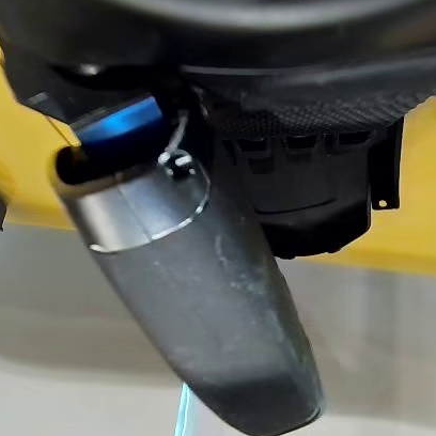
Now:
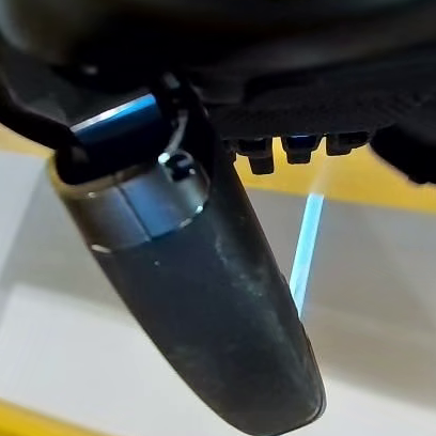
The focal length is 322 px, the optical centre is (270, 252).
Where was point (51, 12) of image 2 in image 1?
on the gripper
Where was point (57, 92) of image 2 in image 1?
on the gripper
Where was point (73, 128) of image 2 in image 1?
on the gripper
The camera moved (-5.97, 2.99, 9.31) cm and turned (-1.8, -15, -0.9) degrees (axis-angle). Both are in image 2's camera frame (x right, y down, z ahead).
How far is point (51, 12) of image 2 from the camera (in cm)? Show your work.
In image 1: it moves with the camera, so can't triangulate
Estimated depth ≈ 4.6 cm
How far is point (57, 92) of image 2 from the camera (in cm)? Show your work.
In image 1: it moves with the camera, so can't triangulate
Estimated depth ≈ 5.2 cm
